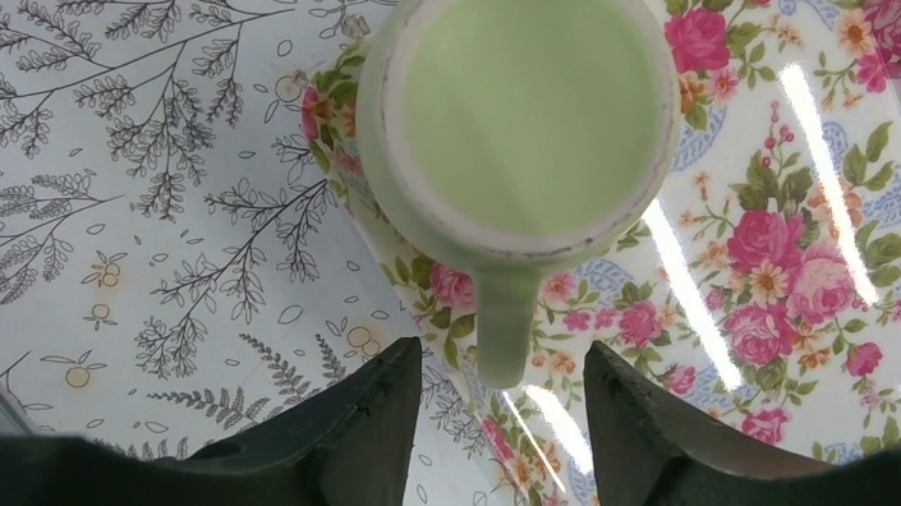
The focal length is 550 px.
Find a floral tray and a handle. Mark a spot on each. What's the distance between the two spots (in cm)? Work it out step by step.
Floral tray: at (809, 293), depth ≈ 22.1 cm
Handle: at (508, 290), depth ≈ 12.0 cm
Difference in the image plane ≈ 12.2 cm
Depth difference = 22.1 - 12.0 = 10.1 cm
Straight-line distance = √(difference in the image plane² + depth difference²) = √(12.2² + 10.1²) = 15.8 cm
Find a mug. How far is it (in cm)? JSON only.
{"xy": [511, 118], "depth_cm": 10.3}
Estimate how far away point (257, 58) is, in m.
0.192
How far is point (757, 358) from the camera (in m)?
0.224
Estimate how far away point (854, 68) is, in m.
0.208
